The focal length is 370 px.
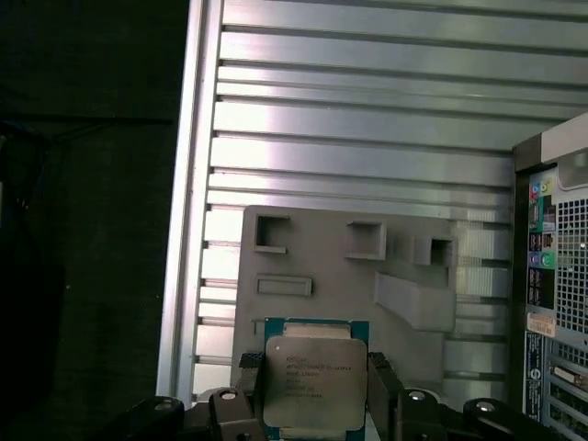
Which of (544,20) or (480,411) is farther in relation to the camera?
(544,20)

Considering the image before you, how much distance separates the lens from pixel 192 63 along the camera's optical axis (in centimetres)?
39.5

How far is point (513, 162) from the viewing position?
1.287 ft

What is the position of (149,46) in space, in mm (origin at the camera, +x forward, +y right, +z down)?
(1241, -490, -611)

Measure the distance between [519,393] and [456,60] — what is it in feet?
1.172

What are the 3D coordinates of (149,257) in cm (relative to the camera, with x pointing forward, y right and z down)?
(119.6, -47.0, 11.0)

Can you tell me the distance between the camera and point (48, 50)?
4.072ft

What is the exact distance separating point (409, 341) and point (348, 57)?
0.311 m

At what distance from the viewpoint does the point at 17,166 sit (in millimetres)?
1151

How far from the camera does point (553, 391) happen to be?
1.138ft

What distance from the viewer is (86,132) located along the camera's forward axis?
46.85 inches

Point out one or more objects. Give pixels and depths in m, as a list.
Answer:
- slatted metal table (367, 109): 0.396 m
- grey fixture (340, 277): 0.379 m
- cpu (313, 378): 0.150 m
- case (560, 277): 0.323 m

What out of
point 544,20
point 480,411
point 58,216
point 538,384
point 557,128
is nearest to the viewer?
point 480,411

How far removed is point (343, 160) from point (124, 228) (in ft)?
3.342

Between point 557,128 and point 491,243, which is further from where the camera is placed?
point 491,243

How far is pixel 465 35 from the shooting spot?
0.400 metres

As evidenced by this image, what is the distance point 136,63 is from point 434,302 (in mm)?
1320

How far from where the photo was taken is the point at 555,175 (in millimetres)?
338
